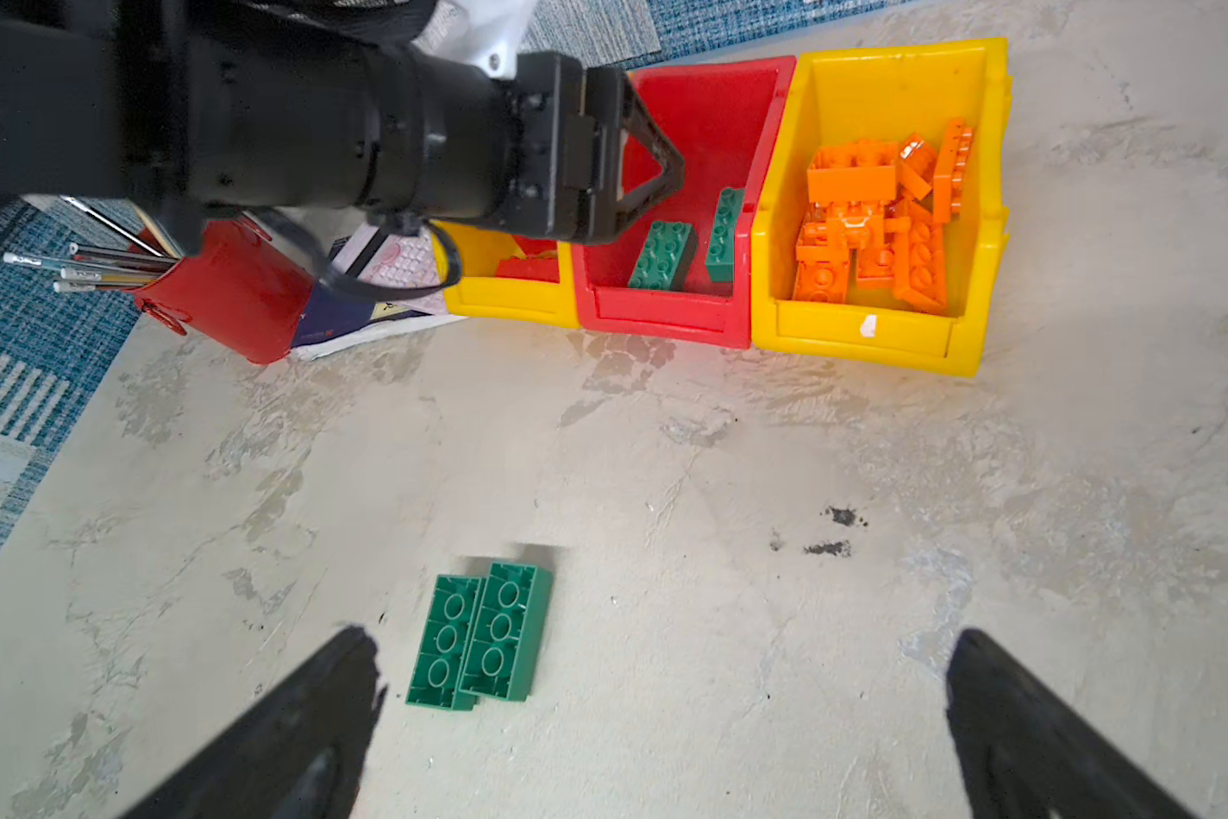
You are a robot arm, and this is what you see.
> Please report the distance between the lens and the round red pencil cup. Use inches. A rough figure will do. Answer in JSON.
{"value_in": 19}
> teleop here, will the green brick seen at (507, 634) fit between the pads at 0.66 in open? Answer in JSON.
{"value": false}
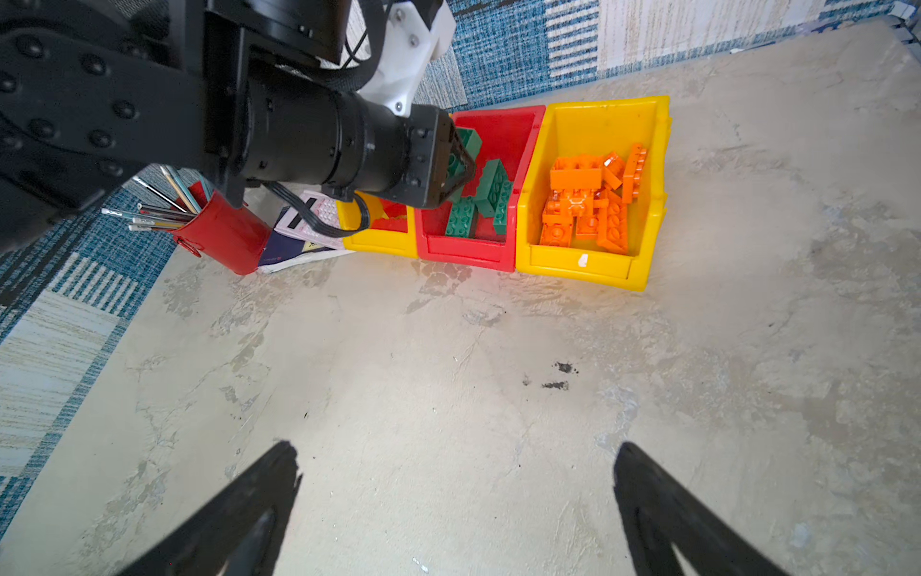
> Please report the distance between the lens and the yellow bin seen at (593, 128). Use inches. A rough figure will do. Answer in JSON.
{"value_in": 14}
